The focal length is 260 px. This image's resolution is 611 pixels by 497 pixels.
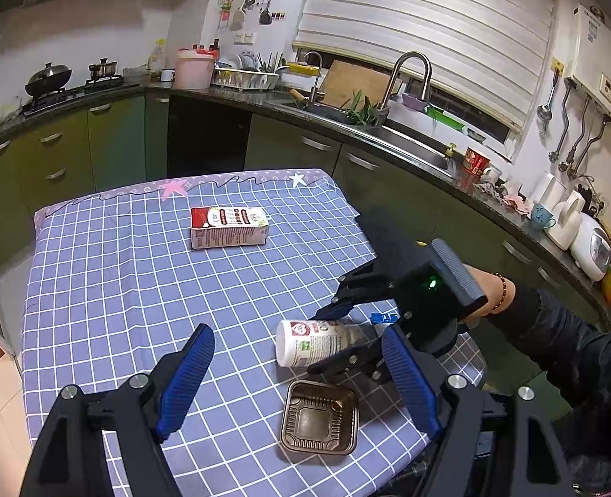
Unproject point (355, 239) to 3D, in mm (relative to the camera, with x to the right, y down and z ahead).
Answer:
(92, -17, 475)

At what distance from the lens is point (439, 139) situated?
112.4 centimetres

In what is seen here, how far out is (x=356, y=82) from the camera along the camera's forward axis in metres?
1.168

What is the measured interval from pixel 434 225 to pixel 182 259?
777 millimetres

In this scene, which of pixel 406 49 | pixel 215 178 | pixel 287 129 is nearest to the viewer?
pixel 215 178

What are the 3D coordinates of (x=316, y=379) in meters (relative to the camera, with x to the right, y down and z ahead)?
(0.012, 0.137, 0.254)

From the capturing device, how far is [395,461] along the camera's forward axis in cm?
19.0

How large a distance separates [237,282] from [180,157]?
1254 millimetres

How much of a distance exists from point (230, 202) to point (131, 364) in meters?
0.331

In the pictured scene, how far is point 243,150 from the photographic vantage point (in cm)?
106.2

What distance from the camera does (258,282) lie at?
34.1cm

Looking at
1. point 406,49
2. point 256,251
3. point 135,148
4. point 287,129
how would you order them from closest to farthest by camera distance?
1. point 256,251
2. point 287,129
3. point 406,49
4. point 135,148

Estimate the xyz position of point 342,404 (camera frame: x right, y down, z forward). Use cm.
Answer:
(3.8, 15.4, 22.8)

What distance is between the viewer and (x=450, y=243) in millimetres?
812

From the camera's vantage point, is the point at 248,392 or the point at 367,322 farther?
the point at 367,322

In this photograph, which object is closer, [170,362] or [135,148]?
[170,362]

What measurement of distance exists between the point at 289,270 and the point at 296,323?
0.437ft

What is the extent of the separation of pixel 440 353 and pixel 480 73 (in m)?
1.447

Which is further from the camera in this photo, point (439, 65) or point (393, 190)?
point (439, 65)

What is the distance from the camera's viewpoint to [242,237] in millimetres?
379

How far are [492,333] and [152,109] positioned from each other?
6.808ft

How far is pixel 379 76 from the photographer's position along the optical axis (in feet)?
3.691

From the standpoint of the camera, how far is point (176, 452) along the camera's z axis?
0.158 m
